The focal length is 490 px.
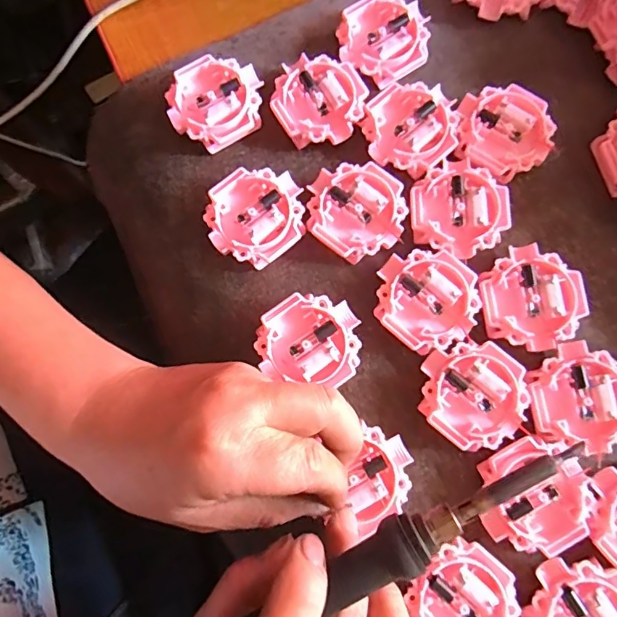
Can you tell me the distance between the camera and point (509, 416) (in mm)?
251

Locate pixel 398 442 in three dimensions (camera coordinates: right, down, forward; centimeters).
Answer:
(4.5, 6.7, 24.8)

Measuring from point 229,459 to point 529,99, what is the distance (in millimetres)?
253

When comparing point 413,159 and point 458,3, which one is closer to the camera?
point 413,159

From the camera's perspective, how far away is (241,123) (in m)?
0.28

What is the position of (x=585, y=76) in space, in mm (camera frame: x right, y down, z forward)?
(167, -141, 298)

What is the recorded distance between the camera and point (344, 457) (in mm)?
227

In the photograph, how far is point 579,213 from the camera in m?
0.28

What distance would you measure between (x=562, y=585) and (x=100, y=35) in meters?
0.41

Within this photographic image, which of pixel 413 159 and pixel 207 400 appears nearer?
pixel 207 400

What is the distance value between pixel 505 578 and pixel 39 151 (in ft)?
2.11

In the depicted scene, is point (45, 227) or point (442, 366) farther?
point (45, 227)

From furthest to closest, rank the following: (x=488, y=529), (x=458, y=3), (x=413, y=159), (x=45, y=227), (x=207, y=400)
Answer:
(x=45, y=227)
(x=458, y=3)
(x=413, y=159)
(x=488, y=529)
(x=207, y=400)

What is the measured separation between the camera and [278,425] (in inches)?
8.14

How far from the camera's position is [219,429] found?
193 millimetres

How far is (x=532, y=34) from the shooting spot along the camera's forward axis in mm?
304

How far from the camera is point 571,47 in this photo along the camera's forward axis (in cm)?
30.1

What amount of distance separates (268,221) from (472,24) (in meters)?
0.18

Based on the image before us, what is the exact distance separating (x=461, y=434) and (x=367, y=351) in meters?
0.06

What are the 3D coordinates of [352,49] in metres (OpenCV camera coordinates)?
(0.026, -0.152, 0.290)

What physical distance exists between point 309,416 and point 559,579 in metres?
0.15

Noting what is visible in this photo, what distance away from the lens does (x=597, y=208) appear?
28.2 centimetres

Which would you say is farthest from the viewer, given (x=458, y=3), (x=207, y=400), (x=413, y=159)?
(x=458, y=3)
